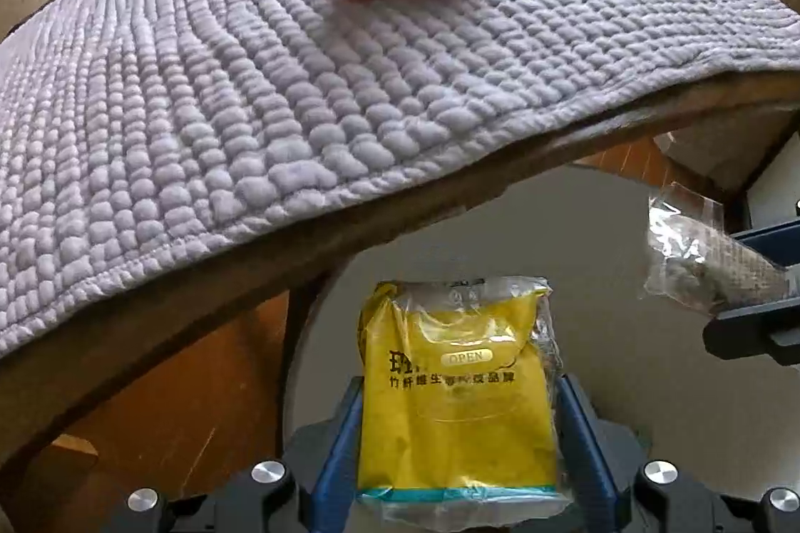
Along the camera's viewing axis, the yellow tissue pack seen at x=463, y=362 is 4 in out.
